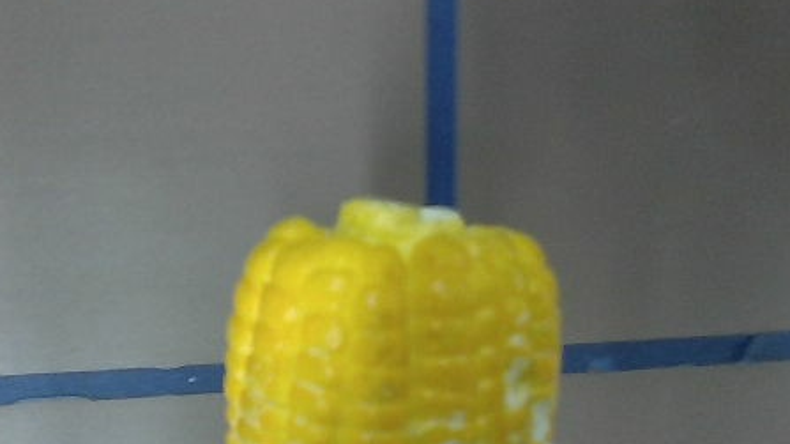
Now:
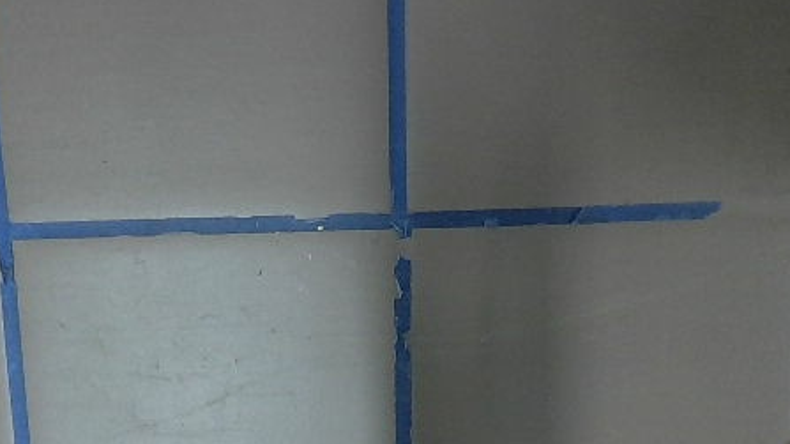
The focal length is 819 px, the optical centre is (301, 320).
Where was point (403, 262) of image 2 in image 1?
out of view
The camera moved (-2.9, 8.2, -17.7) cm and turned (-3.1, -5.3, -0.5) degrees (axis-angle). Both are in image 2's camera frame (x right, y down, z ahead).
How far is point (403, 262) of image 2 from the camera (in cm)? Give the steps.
Same point in image 1: out of view, so can't triangulate
Estimated depth ~ 49.0 cm
